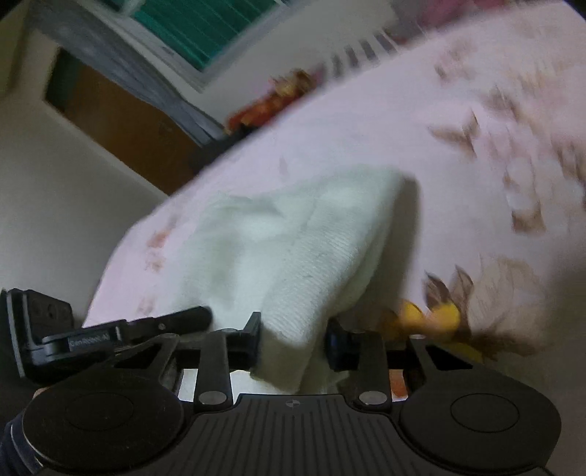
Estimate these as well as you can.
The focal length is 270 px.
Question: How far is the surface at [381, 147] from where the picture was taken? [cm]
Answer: 22.1

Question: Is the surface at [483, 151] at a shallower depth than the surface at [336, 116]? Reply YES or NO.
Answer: YES

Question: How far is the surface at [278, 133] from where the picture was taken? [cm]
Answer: 38.6

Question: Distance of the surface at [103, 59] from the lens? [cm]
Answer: 117.9

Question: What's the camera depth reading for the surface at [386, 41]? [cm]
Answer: 100.0

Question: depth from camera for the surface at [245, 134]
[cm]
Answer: 106.7

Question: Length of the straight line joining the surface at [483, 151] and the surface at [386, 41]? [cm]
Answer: 134.0

